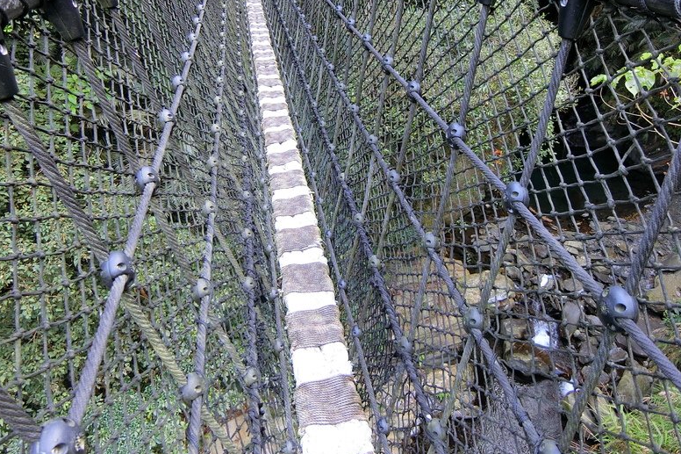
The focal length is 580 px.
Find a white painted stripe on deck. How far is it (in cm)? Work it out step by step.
Position in the image: (335, 442)
Opposite edges: (301, 447), (370, 435)
Apparent span = sqrt((370 - 301)^2 + (447 - 435)^2) = 70 px
Physical span: about 19.4 cm
Depth = focal length * physical span / apparent span = 580 * 19.4 / 70 = 160.7 cm
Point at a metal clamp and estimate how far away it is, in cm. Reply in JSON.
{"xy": [60, 1], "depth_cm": 105.0}
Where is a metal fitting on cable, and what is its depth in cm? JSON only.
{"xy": [58, 446], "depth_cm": 71.6}
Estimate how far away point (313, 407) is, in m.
1.682
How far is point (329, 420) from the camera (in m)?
1.647
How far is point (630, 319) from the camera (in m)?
0.757
